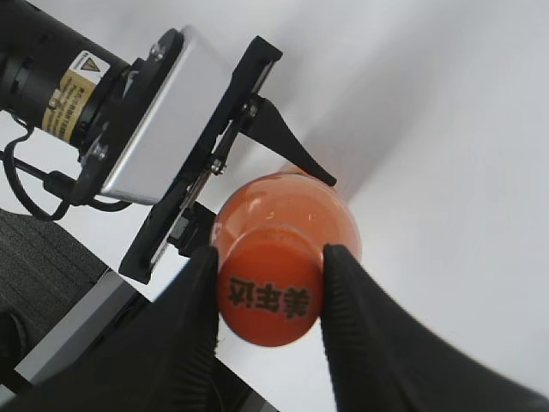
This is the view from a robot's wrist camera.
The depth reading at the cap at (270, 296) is 10.7 cm.
